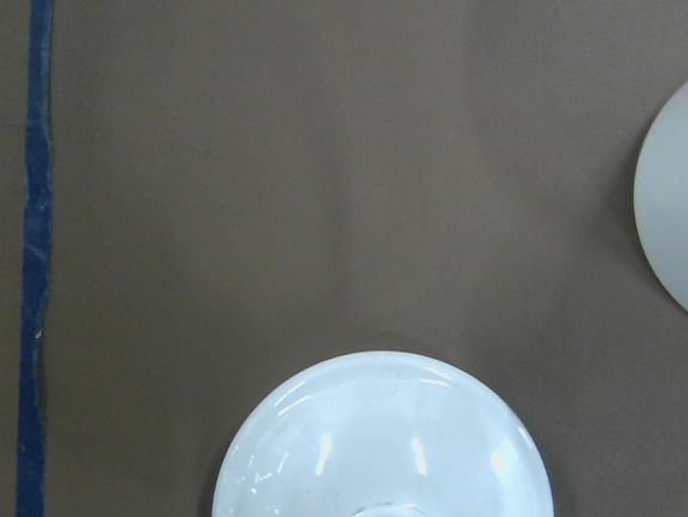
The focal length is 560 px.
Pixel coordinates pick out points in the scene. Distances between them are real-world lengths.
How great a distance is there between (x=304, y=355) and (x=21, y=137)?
0.400 ft

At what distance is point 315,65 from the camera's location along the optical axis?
19.3 centimetres

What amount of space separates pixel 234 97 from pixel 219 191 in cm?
3.2

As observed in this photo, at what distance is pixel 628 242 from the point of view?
0.19m

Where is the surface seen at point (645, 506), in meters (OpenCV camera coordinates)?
(0.104, 0.085, 0.190)

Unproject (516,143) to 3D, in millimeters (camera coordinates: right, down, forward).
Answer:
(59, -39, 193)

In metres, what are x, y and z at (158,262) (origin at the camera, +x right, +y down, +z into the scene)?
(-0.063, 0.001, 0.191)

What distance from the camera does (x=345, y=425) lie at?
0.17 meters

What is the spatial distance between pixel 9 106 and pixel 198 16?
71 millimetres

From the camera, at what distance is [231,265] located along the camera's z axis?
0.19 metres

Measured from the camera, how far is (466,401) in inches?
6.86

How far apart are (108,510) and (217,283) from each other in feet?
0.28

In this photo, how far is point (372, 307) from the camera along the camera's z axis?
0.19 meters

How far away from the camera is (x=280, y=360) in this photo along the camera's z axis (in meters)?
0.19

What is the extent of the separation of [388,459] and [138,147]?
0.13m

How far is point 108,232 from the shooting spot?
0.19m

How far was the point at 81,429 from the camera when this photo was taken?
19.0 cm

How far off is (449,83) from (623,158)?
0.07m
